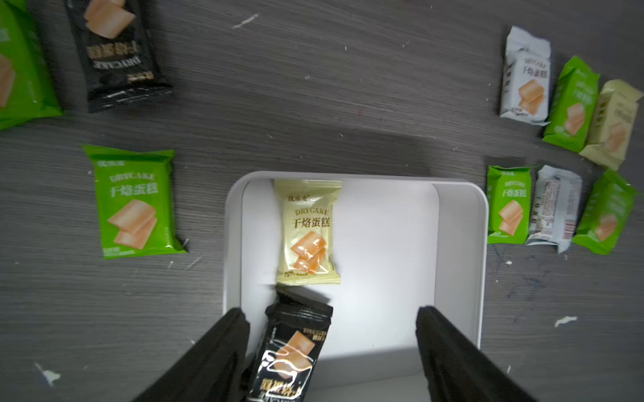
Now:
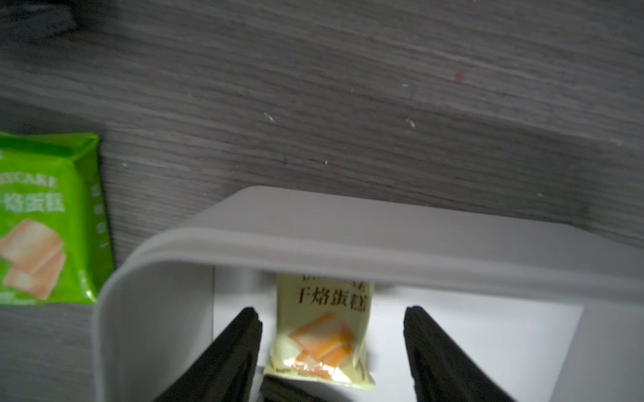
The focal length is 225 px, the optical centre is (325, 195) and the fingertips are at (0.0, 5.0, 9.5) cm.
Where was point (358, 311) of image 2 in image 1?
[326, 226]
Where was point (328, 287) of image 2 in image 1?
[309, 217]
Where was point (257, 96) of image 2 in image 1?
[263, 126]
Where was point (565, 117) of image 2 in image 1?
[409, 128]
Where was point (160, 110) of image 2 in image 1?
[209, 136]
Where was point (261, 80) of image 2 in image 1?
[265, 118]
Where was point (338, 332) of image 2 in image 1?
[318, 242]
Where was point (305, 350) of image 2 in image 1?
[300, 256]
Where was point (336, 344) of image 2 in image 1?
[317, 250]
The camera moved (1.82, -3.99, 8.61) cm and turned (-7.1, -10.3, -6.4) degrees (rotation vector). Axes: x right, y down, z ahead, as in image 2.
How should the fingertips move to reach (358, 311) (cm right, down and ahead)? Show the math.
Match in image 1: (326, 226)
Lens distortion: small
Corrected for the turn = (326, 226) rotated by (7.1, 10.3, 6.4) degrees = (365, 200)
Parallax in y = 200 − 311 = -111 px
Pixels from centre = 200 − 195 = 5 px
Depth = (focal length × move down − pixels from centre × move ahead) ÷ parallax = (225 × (-3.99) − 5 × 8.61) ÷ (-111) = (-897.75 − 43.05) ÷ (-111) = -940.8 ÷ (-111) = 8.5 cm
Right of the camera ≈ 1.3 cm
Down from the camera ≈ 4.1 cm
Offset = (right, down, depth) − fingertips = (1.3, 4.1, 8.5) − (0.0, 5.0, 9.5) = (1.3, -0.9, -1.0) cm
Would the fingertips close on that exact spot? maybe
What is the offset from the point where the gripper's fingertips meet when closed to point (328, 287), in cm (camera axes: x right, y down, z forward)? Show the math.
Match in image 1: (309, 217)
Lens distortion: small
Corrected for the turn = (309, 217) rotated by (7.1, 10.3, 6.4) degrees = (349, 189)
Parallax in y = 189 − 287 = -98 px
Pixels from centre = 189 − 195 = -6 px
Depth = (focal length × move down − pixels from centre × move ahead) ÷ parallax = (225 × (-3.99) − (-6) × 8.61) ÷ (-98) = (-897.75 − (-51.66)) ÷ (-98) = -846.09 ÷ (-98) = 8.6 cm
Right of the camera ≈ 0.1 cm
Down from the camera ≈ 3.3 cm
Offset = (right, down, depth) − fingertips = (0.1, 3.3, 8.6) − (0.0, 5.0, 9.5) = (0.1, -1.7, -0.9) cm
Would the fingertips close on that exact spot? no
